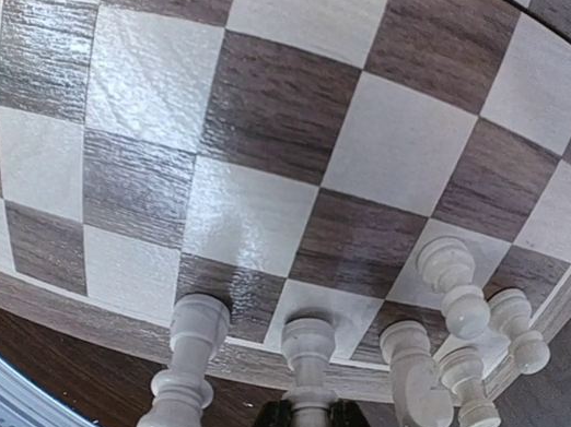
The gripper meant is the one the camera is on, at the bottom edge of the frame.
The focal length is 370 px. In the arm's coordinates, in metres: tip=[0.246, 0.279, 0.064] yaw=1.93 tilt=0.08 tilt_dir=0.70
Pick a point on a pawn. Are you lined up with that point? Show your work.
Pawn: pixel (510, 306)
Spot straight below the gripper: (311, 419)
Offset right in the picture ~ 0.065 m
Offset up in the picture ~ 0.017 m
Picture right, in the arm's axes = (cos(yaw), sin(yaw)) = (cos(1.93), sin(1.93)) = (-0.352, 0.936)
Picture up, in the arm's axes = (-sin(yaw), cos(yaw)) = (-0.936, -0.352)
Move = offset right * picture right + offset up * picture up = 0.065 * (-0.352, 0.936) + 0.017 * (-0.936, -0.352) = (-0.039, 0.055) m
Goal = tip + move = (0.246, 0.279) + (-0.039, 0.055) = (0.207, 0.334) m
Length of the move = sqrt((-0.039)**2 + 0.055**2) = 0.067 m
Lined up (within 0.02 m)? 0.067 >= 0.02, so no
